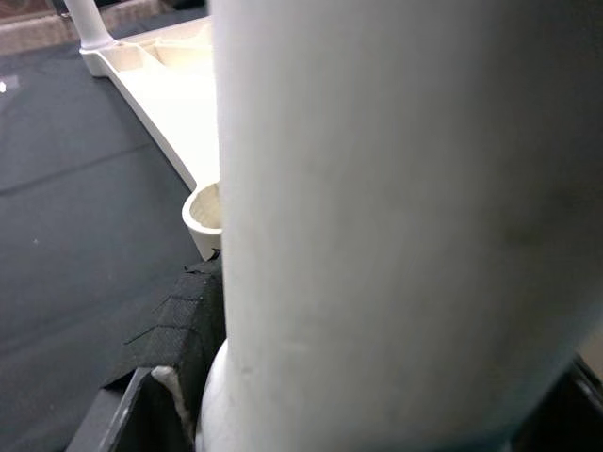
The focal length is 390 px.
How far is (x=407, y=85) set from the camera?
41mm

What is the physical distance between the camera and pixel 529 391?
0.06 meters

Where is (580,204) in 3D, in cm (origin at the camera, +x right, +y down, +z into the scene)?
(3.0, -0.3, 4.2)

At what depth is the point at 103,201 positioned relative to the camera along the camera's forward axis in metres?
0.32

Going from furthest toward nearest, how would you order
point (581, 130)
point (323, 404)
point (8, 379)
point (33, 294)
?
1. point (33, 294)
2. point (8, 379)
3. point (323, 404)
4. point (581, 130)

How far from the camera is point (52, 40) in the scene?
101.1 cm

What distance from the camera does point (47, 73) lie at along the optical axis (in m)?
0.62

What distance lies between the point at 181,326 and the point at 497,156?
5.6cm

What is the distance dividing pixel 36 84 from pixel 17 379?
0.54 m

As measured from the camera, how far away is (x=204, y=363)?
7.1cm

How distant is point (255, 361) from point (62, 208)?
12.97 inches

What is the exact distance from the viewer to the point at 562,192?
0.04 metres

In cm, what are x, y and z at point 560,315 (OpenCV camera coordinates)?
(3.3, 1.1, 5.1)

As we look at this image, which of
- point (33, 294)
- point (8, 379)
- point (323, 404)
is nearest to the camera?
point (323, 404)

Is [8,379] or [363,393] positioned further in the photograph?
[8,379]

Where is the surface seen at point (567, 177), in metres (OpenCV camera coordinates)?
(0.027, -0.005, 0.040)

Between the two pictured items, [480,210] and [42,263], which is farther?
[42,263]

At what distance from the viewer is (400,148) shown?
0.04m

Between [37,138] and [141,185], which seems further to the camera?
[37,138]

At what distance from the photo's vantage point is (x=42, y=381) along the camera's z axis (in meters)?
0.20

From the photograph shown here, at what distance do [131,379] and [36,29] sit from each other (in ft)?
4.16

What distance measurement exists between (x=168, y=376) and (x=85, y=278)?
232 millimetres

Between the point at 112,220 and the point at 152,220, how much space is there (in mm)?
35
